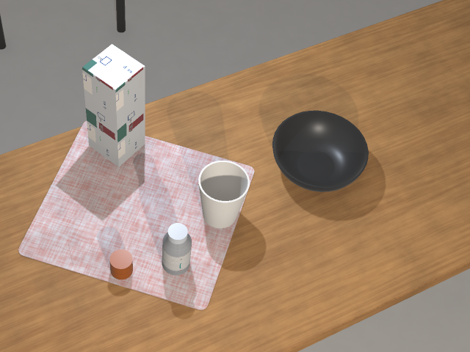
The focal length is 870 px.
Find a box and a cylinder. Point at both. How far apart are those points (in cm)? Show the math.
Box: pixel (115, 104), depth: about 135.3 cm
Cylinder: pixel (121, 264), depth: about 134.3 cm
Gap across the image: about 24.7 cm
Depth gap = 135.3 - 134.3 = 1.0 cm
Distance = sqrt(gap across the image^2 + depth gap^2) = sqrt(24.7^2 + 1.0^2) = 24.7 cm
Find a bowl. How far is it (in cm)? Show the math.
Location: (319, 150)
Edge pixels: (273, 151), (368, 151)
Apparent span = 368 - 273 = 95 px
Physical span: about 16.2 cm
Distance = focal length * physical span / apparent span = 870 * 16.2 / 95 = 148.4 cm
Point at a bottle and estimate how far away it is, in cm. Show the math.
Location: (176, 249)
Edge pixels: (162, 249), (190, 249)
Apparent span = 190 - 162 = 28 px
Physical span: about 4.3 cm
Distance = focal length * physical span / apparent span = 870 * 4.3 / 28 = 133.6 cm
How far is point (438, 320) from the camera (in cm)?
231.3
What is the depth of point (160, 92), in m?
2.683
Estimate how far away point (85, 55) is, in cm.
274.5
